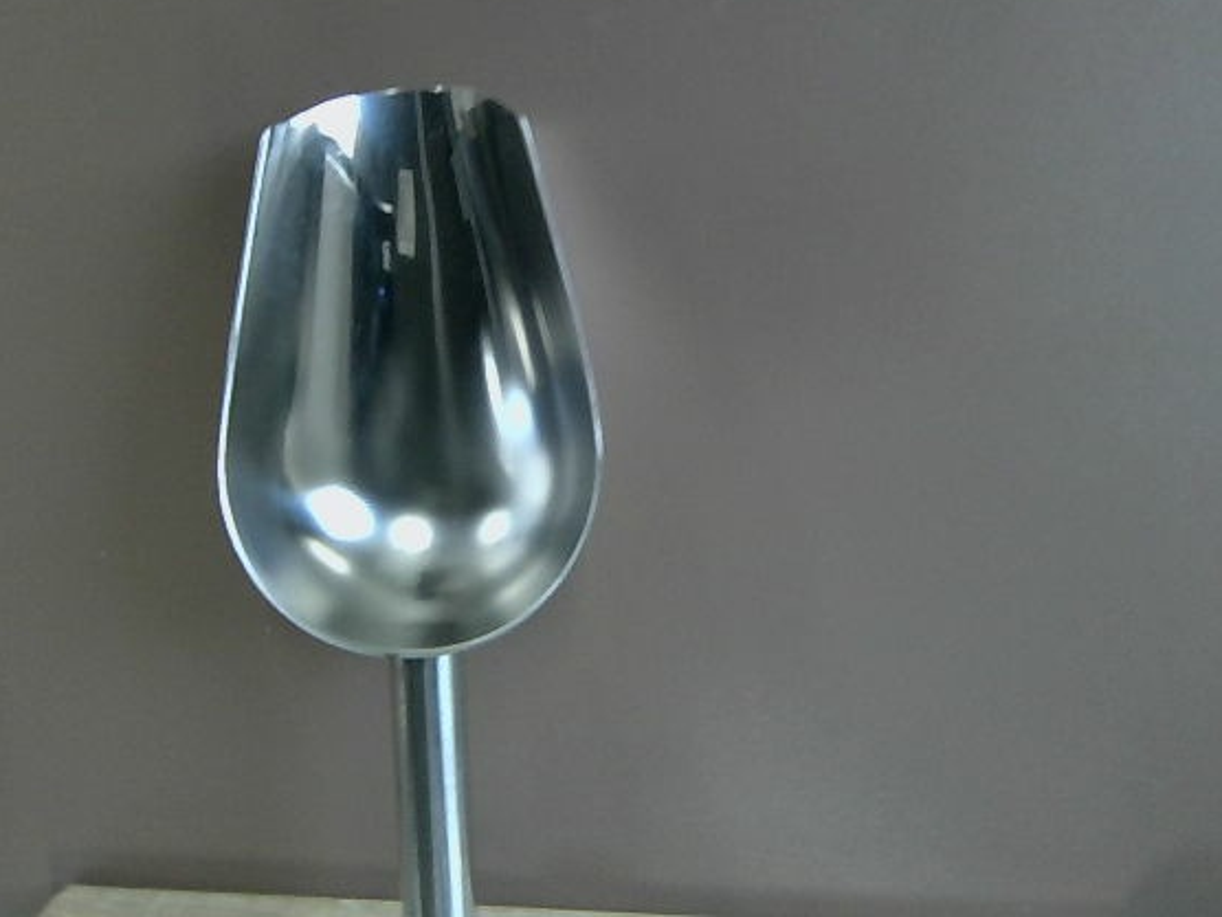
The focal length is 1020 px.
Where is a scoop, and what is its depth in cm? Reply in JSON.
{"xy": [409, 456], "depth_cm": 28.4}
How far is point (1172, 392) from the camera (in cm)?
28.0
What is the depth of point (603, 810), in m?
0.314
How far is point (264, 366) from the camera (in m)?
0.279
